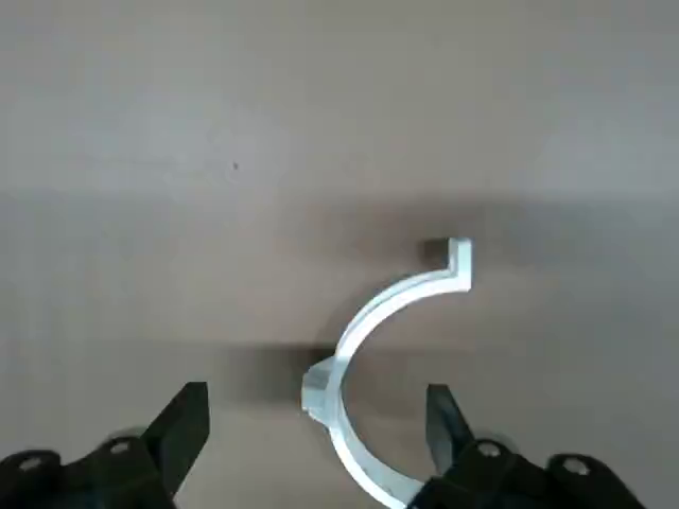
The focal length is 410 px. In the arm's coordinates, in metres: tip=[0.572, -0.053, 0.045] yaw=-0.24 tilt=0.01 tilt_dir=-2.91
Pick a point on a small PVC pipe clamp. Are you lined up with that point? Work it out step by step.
Small PVC pipe clamp: at (393, 488)
Where the gripper would land: (326, 353)
Error right in the image ≈ 0.032 m
Error up in the image ≈ -0.063 m
Image right, in the arm's axes = (cos(yaw), sin(yaw)) = (cos(-0.24), sin(-0.24)) = (0.971, -0.238)
Image up, in the arm's axes = (-sin(yaw), cos(yaw)) = (0.238, 0.971)
Move = error right × image right + error up × image up = 0.032 × (0.971, -0.238) + (-0.063) × (0.238, 0.971) = (0.016, -0.069) m
New position = tip + move = (0.572, -0.053) + (0.016, -0.069) = (0.588, -0.122) m
Length of the move = √(0.016² + (-0.069)²) = 0.071 m
Lined up (within 0.02 m)? 0.071 ≥ 0.02, so no
